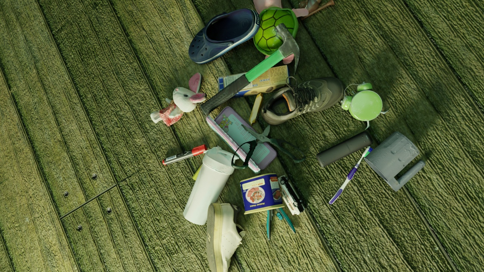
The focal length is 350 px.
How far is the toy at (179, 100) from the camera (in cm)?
103.9
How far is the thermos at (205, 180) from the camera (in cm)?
99.2
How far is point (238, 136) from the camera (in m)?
0.93
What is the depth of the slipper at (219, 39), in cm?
99.3
